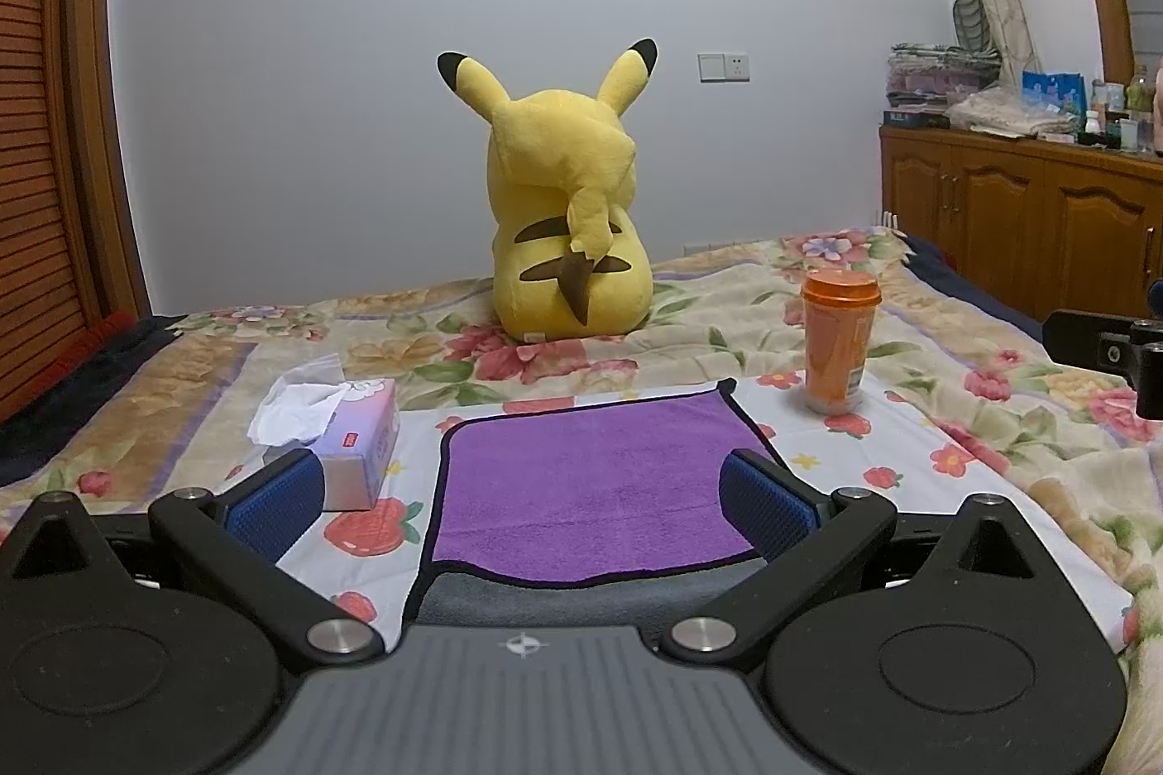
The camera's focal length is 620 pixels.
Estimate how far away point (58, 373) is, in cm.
70.6
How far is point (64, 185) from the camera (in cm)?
77.2
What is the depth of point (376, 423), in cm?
52.7
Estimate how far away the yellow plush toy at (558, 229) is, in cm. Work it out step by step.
Physical size ~ 35.5 cm
Opposite edges: (549, 90), (566, 336)
Size in pixels = sqrt((566 - 549)**2 + (336 - 90)**2) = 247 px
Distance = focal length * physical size / size in pixels = 620 * 35.5 / 247 = 89.1 cm
